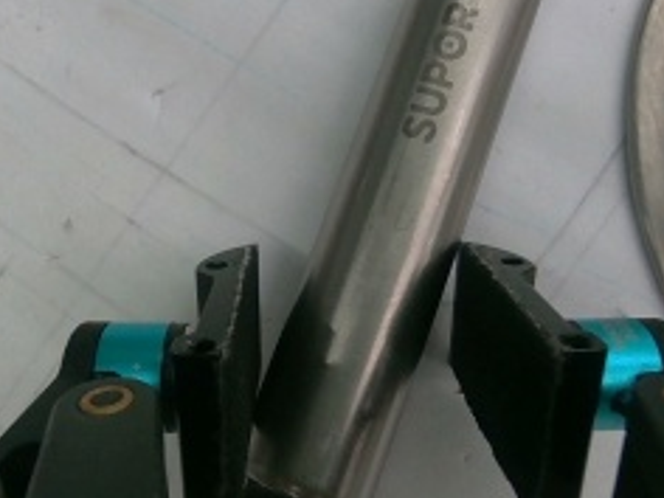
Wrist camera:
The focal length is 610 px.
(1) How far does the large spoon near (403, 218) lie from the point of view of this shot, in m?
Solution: Roughly 0.097 m
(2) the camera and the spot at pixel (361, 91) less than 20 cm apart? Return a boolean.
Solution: True
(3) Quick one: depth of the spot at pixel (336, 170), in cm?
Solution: Roughly 11.4 cm
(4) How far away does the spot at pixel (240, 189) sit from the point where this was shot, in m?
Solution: Roughly 0.113 m
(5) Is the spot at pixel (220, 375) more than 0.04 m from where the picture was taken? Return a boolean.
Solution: True
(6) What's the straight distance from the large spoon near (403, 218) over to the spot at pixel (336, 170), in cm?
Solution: Roughly 2.2 cm
